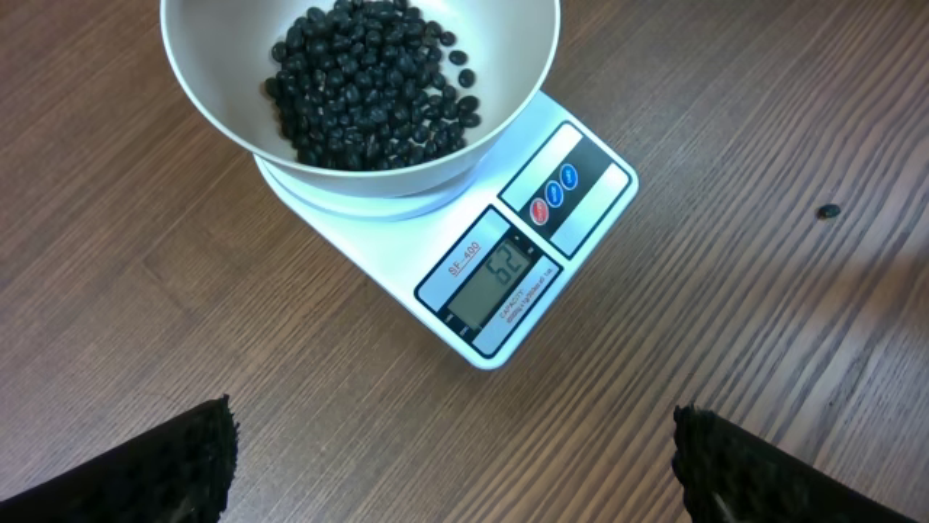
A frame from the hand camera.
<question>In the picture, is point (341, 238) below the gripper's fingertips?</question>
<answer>No.</answer>
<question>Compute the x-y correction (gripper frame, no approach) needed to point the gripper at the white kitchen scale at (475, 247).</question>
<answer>Right by 0.2 inches, down by 1.4 inches.</answer>
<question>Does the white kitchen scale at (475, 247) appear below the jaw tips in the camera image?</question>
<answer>No.</answer>
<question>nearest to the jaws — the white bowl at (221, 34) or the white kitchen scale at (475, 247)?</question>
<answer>The white kitchen scale.</answer>
